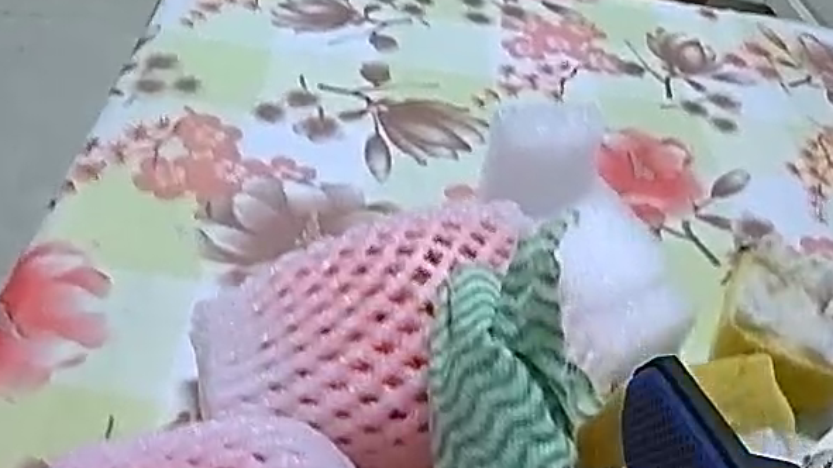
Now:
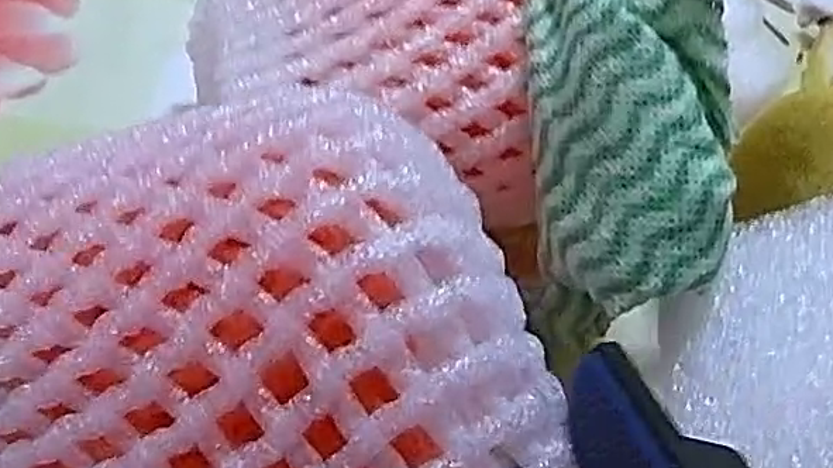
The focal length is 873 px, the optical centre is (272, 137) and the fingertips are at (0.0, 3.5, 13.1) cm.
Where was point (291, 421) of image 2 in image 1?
out of view
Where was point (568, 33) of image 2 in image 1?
[453, 350]
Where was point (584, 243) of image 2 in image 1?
out of view
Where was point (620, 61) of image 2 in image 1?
[483, 377]
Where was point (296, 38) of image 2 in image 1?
[265, 352]
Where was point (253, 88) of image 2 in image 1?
[231, 397]
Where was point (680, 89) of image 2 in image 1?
[527, 395]
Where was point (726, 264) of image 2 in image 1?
out of view
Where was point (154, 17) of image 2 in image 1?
[169, 297]
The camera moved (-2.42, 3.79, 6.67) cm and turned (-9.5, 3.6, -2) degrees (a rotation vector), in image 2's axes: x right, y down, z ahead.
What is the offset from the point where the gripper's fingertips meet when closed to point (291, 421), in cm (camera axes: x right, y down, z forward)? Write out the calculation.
Same point in image 1: out of view, so can't triangulate
Estimated depth: about 10.0 cm
Right of the camera: about 0.2 cm
Down from the camera: about 3.4 cm
From the fingertips = (right, down, depth) - fingertips = (0.2, 3.4, 10.0) - (0.0, 3.5, 13.1) = (0.2, -0.1, -3.1) cm
Between the fingers? maybe
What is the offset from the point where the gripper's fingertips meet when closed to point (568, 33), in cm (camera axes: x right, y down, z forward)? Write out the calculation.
Same point in image 1: (453, 350)
Lens distortion: small
Without the rotation = (453, 350) rotated by (9.5, -3.6, 2) degrees = (388, 205)
Parallax in x = 388 - 568 = -180 px
Pixels from centre = 388 - 272 = 116 px
Depth = (focal length * move right - pixels from centre * move ahead) / parallax = (873 * (-2.42) - 116 * 6.67) / (-180) = (-2112.66 - 773.72) / (-180) = -2886.38 / (-180) = 16.0 cm
Right of the camera: about 5.7 cm
Down from the camera: about -2.0 cm
From the fingertips = (right, down, depth) - fingertips = (5.7, -2.0, 16.0) - (0.0, 3.5, 13.1) = (5.7, -5.5, 2.9) cm
Between the fingers? no
